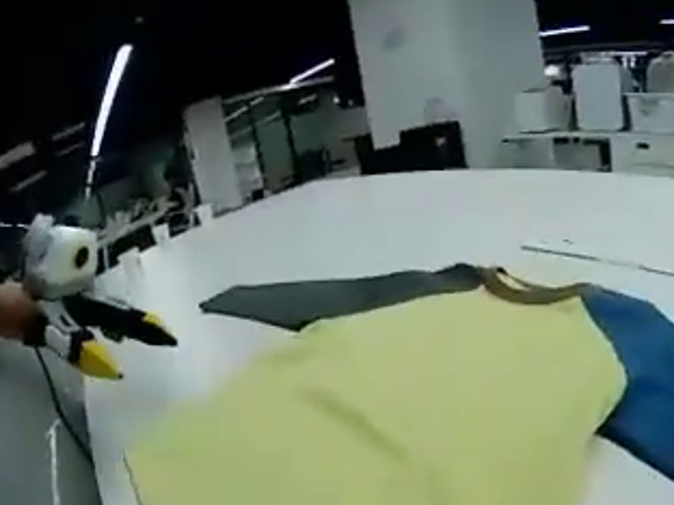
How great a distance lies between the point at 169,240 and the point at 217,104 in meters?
5.014

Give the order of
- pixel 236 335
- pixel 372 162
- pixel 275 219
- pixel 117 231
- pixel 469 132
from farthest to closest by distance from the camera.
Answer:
pixel 117 231 → pixel 372 162 → pixel 469 132 → pixel 275 219 → pixel 236 335

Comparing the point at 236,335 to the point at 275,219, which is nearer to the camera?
the point at 236,335

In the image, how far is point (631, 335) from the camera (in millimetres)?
300

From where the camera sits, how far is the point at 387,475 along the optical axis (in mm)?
246

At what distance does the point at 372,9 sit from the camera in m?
3.110

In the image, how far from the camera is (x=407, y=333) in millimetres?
413

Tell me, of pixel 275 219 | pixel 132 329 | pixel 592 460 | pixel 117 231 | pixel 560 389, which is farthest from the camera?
pixel 117 231

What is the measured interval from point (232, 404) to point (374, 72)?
3269 millimetres

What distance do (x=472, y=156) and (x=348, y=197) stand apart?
5.655 ft

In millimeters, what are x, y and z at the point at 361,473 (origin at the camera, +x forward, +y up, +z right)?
(255, -134, 11)

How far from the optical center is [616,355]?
281 mm

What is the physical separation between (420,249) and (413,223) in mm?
177

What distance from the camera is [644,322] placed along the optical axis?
313 millimetres

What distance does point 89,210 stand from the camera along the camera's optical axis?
5444 millimetres

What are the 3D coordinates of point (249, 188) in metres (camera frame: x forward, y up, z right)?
(6.484, 0.943, -1.278)

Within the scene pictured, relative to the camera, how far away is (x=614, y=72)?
6.611 ft

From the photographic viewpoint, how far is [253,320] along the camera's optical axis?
0.579 metres

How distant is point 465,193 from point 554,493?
36.30 inches

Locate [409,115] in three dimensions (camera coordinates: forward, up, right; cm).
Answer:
(311.3, 98.2, 45.6)

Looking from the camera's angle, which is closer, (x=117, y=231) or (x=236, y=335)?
(x=236, y=335)

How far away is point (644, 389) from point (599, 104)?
2.419 meters

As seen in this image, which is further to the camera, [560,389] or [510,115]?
[510,115]
